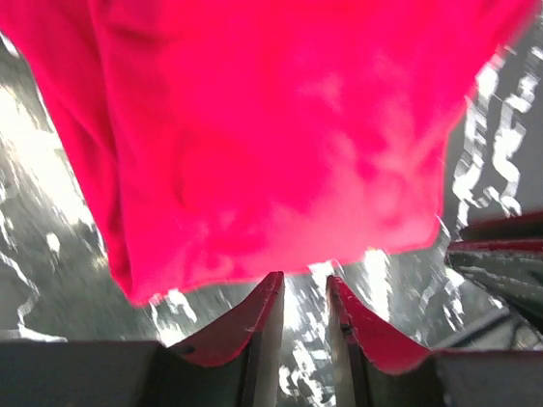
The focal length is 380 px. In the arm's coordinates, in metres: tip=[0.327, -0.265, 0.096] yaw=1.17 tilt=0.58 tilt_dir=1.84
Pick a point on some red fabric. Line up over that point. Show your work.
Red fabric: pixel (247, 139)
Where the gripper would land: (261, 228)
Offset right in the picture: about -0.001 m
Offset up in the picture: about 0.043 m
Picture right, in the arm's axes = (cos(yaw), sin(yaw)) = (cos(1.17), sin(1.17)) = (0.390, 0.921)
Picture up, in the arm's axes = (-sin(yaw), cos(yaw)) = (-0.921, 0.390)
Move = offset right * picture right + offset up * picture up = -0.001 * (0.390, 0.921) + 0.043 * (-0.921, 0.390) = (-0.040, 0.016) m
Target = tip + move = (0.327, -0.265) + (-0.040, 0.016) = (0.287, -0.249) m
Distance to move = sqrt((-0.040)^2 + 0.016^2) = 0.043 m
Already lined up (within 0.02 m)? 0.043 >= 0.02, so no
